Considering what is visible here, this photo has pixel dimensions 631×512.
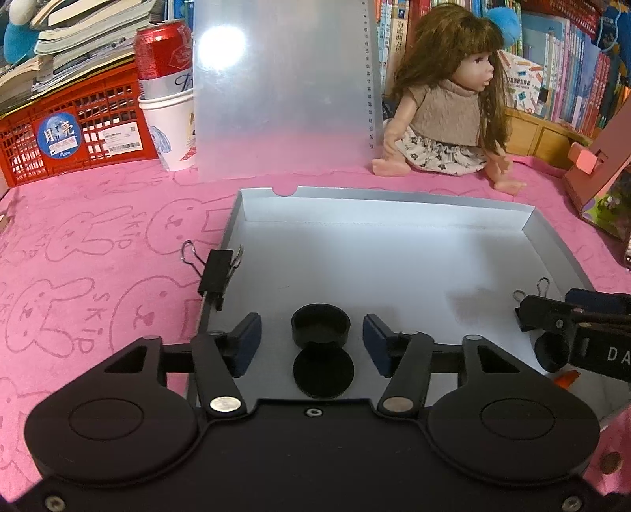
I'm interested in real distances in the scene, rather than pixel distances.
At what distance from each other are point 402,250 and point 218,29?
1.027 feet

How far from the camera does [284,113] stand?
0.314 meters

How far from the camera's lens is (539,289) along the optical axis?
210 mm

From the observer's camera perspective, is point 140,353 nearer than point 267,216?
Yes

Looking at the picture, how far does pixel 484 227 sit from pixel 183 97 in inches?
13.77

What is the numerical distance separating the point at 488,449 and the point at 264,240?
0.696 ft

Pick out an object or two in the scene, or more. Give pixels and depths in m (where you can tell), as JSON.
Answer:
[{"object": "red basket", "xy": [75, 130], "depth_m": 0.309}, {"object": "red can", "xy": [164, 54], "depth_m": 0.227}, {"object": "shallow grey box lid", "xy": [394, 252], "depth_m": 0.232}, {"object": "clear clipboard", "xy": [284, 91]}, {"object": "black round cap", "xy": [320, 325], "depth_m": 0.170}]

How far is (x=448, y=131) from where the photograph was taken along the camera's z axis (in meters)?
0.334

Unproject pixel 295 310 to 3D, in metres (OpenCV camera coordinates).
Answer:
(-0.012, 0.041, 0.189)

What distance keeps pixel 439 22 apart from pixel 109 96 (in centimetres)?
42.9

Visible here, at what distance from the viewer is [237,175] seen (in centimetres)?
31.9

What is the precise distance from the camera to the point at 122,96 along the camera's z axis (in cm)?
29.5

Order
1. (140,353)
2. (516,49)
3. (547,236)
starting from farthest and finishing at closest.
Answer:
(516,49)
(547,236)
(140,353)

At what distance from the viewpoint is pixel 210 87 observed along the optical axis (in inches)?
11.09

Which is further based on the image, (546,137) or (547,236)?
(546,137)

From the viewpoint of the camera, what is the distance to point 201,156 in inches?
11.94

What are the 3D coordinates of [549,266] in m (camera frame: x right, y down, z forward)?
(0.238, 0.018, 0.227)

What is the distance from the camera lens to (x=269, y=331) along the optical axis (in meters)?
0.176
